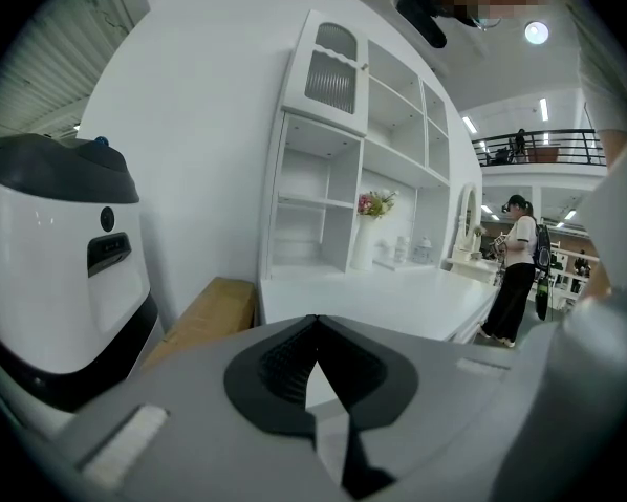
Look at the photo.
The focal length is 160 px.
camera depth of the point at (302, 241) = 709 mm.
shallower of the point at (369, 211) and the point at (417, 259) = The point at (369, 211).
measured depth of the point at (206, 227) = 553 mm.
